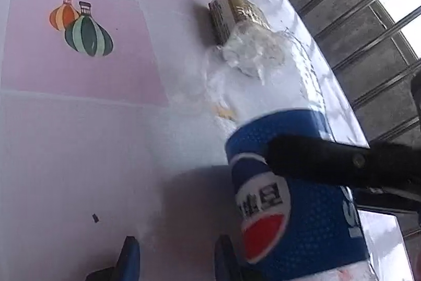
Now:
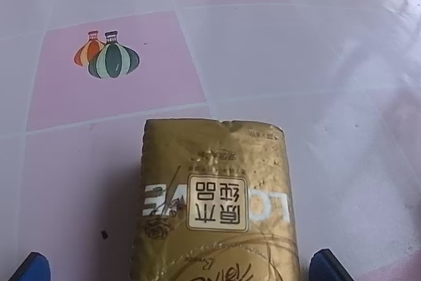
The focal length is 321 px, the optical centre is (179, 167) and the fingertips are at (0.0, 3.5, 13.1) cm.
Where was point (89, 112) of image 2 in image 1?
[69, 86]
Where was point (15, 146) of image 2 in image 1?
out of view
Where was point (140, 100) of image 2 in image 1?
[115, 89]
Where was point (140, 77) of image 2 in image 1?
[114, 63]
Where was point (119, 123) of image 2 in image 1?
[100, 108]
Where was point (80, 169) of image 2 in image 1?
[66, 147]
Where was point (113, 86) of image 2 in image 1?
[89, 64]
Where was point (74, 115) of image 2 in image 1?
[54, 85]
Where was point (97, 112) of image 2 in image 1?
[77, 89]
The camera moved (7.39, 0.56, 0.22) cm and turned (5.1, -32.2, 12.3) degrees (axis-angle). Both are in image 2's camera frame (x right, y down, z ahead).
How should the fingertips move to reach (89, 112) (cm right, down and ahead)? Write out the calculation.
In image 1: (69, 86)
Lens distortion: significant, but it mostly cancels in the depth
Without the rotation = (69, 86) rotated by (-5.1, 32.2, -12.3) degrees = (243, 124)
Shift in x = 243 - 89 = 154 px
Pixels from centre = 243 - 179 = 64 px
Depth = (focal length * move right - pixels from centre * move ahead) / shift = (321 * 7.39 - 64 * 0.22) / 154 = (2372.19 - 14.08) / 154 = 2358.11 / 154 = 15.3 cm
Right of the camera ~ -4.5 cm
Down from the camera ~ -2.7 cm
Offset = (right, down, depth) - fingertips = (-4.5, -2.7, 15.3) - (0.0, 3.5, 13.1) = (-4.5, -6.2, 2.2) cm
If I closed now, would that point be between the fingertips? no
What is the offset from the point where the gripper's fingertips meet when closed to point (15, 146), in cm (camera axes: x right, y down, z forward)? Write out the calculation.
In image 1: out of view, so can't triangulate
Estimated depth ~ 14.6 cm
Right of the camera ~ -8.3 cm
Down from the camera ~ -1.1 cm
Offset = (right, down, depth) - fingertips = (-8.3, -1.1, 14.6) - (0.0, 3.5, 13.1) = (-8.3, -4.6, 1.5) cm
If I closed now, would that point be between the fingertips? no
